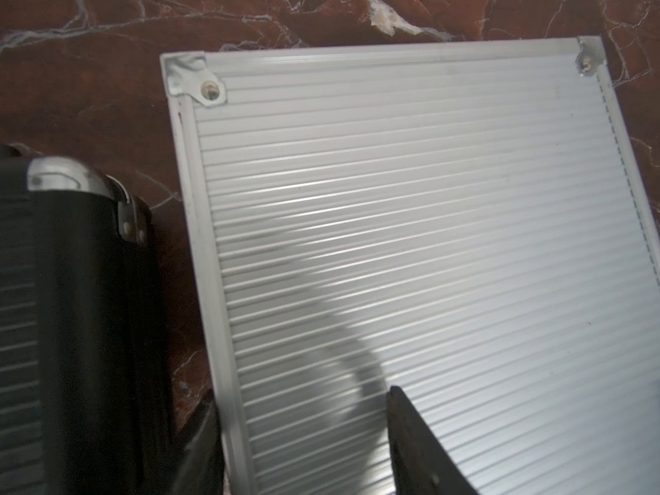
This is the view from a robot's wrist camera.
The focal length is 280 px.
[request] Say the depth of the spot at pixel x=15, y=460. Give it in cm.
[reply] About 6.9 cm from the camera.
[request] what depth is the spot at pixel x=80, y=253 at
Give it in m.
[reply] Approximately 0.081 m.
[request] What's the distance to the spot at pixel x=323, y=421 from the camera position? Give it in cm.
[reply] Looks like 9.1 cm.
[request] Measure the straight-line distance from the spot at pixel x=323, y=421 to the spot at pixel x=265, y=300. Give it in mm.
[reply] I'd say 41 mm.
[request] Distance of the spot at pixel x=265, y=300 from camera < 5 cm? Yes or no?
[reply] no
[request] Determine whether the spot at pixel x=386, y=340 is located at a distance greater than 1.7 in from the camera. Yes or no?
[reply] yes
